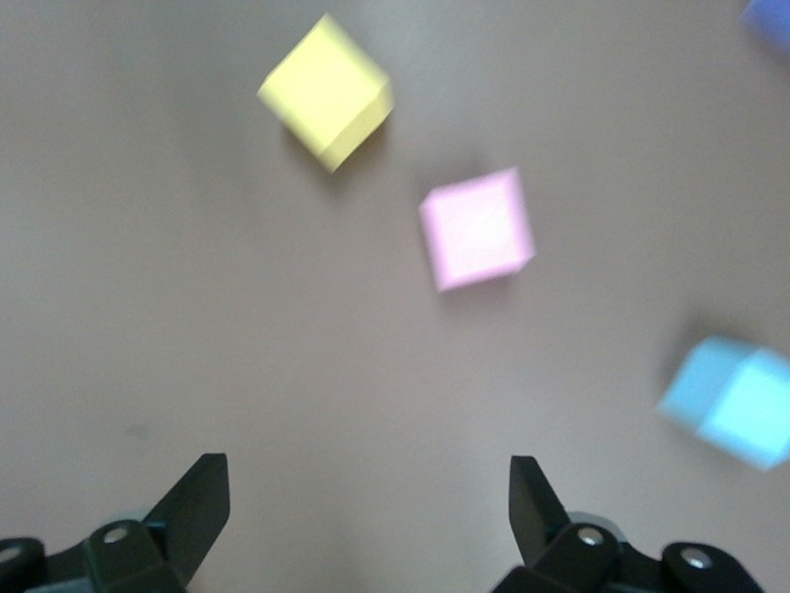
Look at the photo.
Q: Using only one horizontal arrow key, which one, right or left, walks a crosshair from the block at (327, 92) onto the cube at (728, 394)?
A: right
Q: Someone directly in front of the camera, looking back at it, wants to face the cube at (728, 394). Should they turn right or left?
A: left
